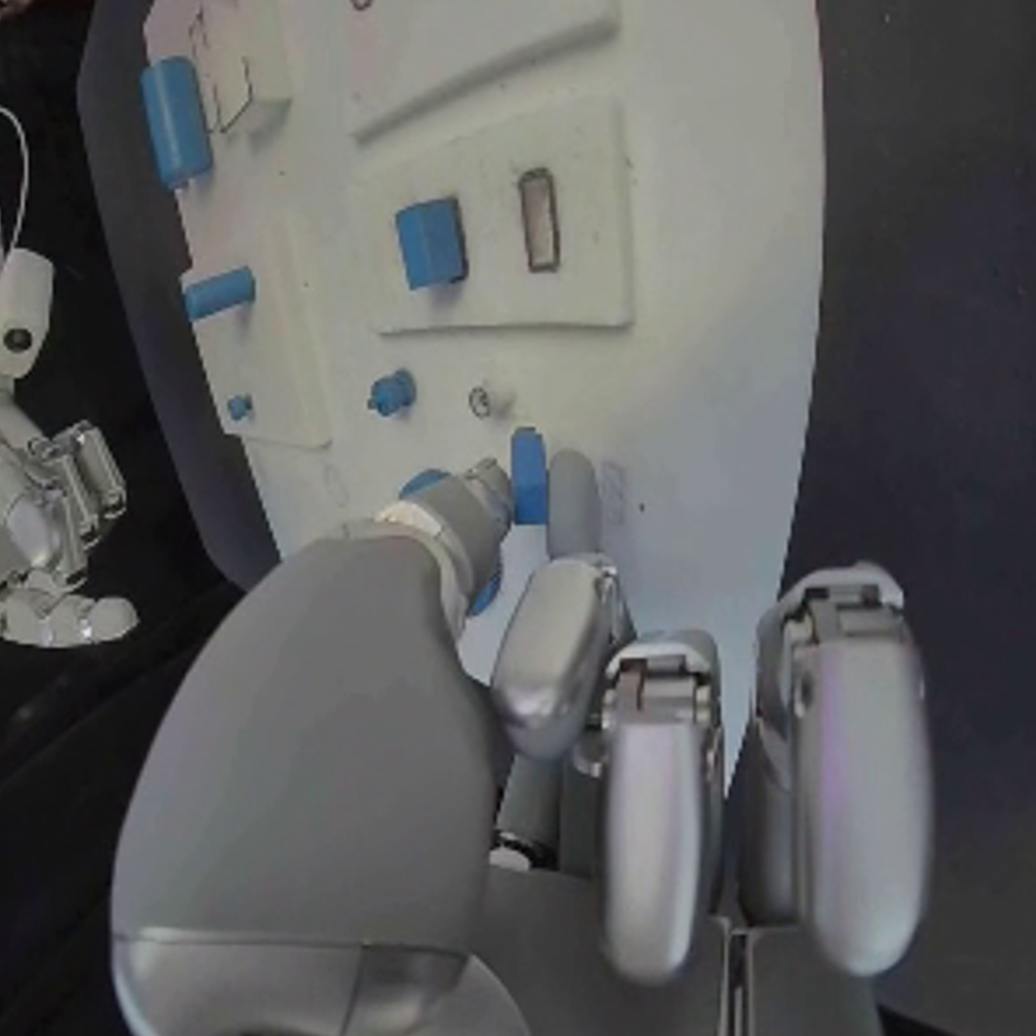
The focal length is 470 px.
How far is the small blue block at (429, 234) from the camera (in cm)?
12.9
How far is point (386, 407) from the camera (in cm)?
20.0
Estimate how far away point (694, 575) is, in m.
0.157
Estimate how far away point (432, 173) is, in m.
0.140
